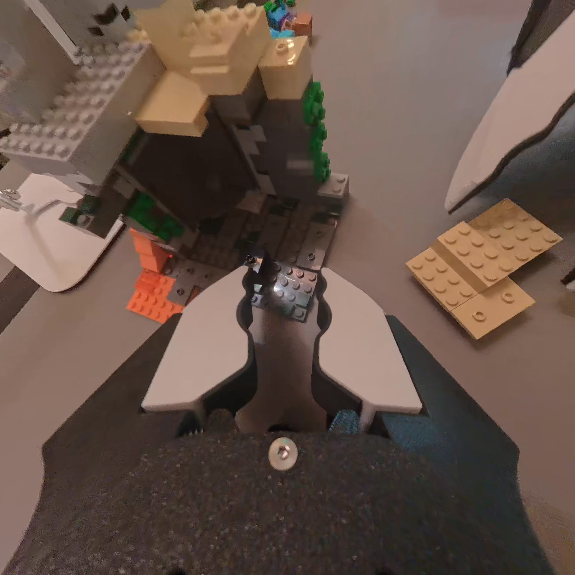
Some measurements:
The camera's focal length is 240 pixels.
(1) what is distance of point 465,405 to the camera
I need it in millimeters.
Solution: 63 millimeters
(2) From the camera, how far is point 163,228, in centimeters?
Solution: 14.9 centimeters
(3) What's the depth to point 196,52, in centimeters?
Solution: 8.6 centimeters
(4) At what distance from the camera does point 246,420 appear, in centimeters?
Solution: 13.8 centimeters
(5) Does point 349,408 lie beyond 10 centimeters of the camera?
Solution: no
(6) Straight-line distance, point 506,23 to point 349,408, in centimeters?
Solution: 30.2 centimeters
